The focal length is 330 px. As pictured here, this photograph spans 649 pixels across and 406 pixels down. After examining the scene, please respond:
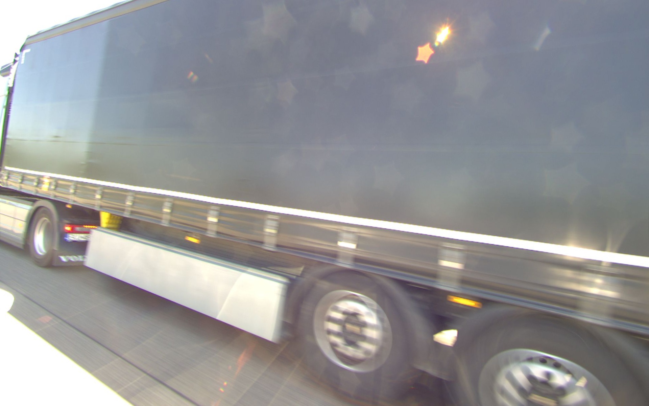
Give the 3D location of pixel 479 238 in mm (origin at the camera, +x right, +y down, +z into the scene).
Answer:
(963, 155, 2090)

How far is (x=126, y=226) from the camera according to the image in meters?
5.21

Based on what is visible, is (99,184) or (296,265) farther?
(99,184)

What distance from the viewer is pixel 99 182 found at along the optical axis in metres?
4.72

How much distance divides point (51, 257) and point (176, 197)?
4.54m

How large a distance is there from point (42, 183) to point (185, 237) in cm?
297

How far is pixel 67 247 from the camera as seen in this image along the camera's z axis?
17.0 feet

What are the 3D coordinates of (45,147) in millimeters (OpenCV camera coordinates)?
(-4826, -1070, 5740)

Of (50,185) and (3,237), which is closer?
(50,185)

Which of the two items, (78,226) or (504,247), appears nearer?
(504,247)

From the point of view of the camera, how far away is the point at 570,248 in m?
1.84

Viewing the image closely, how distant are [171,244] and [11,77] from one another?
592 cm

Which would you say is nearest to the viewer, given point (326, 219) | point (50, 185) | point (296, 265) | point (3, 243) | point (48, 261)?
point (326, 219)

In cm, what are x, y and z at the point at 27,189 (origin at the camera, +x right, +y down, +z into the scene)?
(-529, -38, 591)

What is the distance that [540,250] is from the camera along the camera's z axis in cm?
188

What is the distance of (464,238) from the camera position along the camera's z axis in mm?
2132

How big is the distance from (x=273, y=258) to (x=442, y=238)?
1.98 metres

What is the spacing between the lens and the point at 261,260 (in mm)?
3580

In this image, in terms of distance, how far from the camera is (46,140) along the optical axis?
5647 millimetres

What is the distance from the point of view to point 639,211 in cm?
178

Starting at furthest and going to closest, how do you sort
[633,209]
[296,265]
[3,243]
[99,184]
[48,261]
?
[3,243]
[48,261]
[99,184]
[296,265]
[633,209]

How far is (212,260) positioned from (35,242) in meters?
3.84

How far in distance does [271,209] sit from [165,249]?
5.68ft
